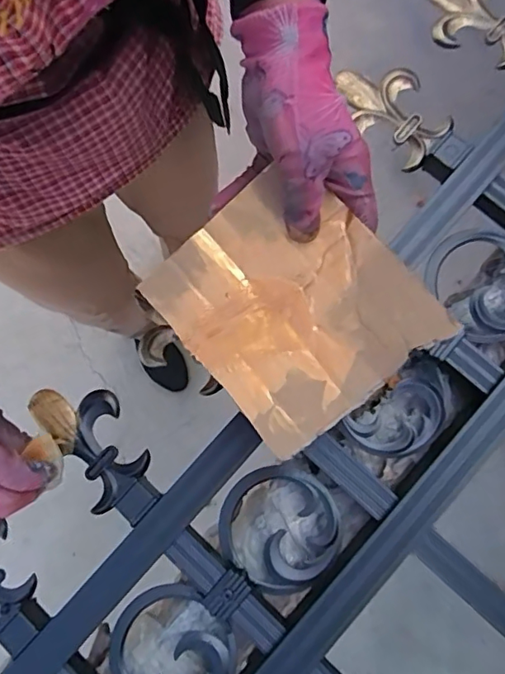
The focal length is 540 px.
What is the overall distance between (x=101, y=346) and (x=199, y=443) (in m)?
0.310

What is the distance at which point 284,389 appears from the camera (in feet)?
1.176

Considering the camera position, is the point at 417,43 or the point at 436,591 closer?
the point at 436,591

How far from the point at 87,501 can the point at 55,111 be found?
3.160 feet

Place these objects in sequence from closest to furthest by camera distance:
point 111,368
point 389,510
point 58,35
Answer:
point 58,35, point 389,510, point 111,368

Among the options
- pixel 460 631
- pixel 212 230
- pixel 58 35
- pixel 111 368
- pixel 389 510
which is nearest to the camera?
pixel 58 35

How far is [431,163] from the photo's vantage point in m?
0.482

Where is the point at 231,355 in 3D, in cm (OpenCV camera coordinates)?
(-1.4, 1.3, 36.5)

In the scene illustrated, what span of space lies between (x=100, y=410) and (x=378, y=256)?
0.266 meters

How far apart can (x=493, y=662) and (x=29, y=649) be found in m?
0.974

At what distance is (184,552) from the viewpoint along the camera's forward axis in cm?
43.2

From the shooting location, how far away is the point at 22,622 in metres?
0.425

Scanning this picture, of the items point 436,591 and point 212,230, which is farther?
point 436,591

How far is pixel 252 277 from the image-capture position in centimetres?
35.9

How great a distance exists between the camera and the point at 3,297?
1234 mm

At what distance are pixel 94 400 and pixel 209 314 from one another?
15.8 cm

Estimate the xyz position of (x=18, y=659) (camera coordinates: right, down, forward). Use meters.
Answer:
(-0.182, 0.250, 0.418)

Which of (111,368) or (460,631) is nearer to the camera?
(460,631)

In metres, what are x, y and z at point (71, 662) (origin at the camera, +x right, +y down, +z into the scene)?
(-0.142, 0.254, 0.422)

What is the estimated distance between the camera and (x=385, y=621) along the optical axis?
1.064m

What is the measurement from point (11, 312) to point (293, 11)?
1.108 metres

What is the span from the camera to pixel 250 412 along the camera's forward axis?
362mm

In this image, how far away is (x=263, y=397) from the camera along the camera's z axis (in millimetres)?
360
